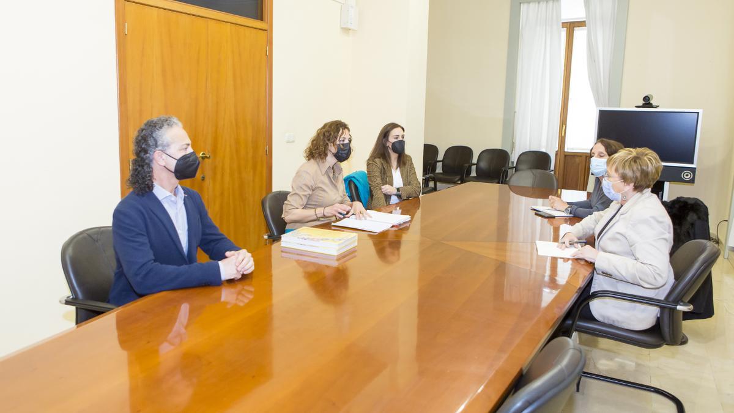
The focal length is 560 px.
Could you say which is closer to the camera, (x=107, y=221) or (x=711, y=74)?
(x=107, y=221)

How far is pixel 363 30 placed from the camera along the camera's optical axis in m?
5.75

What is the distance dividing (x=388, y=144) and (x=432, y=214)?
3.33 ft

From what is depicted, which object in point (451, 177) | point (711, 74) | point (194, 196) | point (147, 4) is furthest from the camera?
point (451, 177)

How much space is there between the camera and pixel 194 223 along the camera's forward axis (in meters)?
2.31

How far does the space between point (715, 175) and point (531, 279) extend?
18.3 ft

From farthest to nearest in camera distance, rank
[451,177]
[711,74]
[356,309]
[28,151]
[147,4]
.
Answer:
[451,177] → [711,74] → [147,4] → [28,151] → [356,309]

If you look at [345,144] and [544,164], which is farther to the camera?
[544,164]

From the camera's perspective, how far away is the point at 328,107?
5.58m

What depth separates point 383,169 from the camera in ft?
14.1

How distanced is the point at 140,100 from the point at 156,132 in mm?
1803

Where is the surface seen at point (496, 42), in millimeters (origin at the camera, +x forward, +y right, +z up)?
(7988, 1847, 2341)

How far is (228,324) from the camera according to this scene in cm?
167

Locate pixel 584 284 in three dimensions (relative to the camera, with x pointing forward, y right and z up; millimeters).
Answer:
(2273, 884, -316)

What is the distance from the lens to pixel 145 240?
6.79 feet

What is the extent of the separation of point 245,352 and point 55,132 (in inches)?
97.6

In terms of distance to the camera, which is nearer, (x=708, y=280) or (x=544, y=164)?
(x=708, y=280)

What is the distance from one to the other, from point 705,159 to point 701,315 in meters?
4.73

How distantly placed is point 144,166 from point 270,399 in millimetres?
1242

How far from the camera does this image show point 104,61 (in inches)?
139

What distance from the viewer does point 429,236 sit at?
2.91 metres

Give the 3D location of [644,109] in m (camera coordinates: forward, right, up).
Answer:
(6.42, 3.18, 1.11)

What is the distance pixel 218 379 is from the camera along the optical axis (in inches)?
52.7
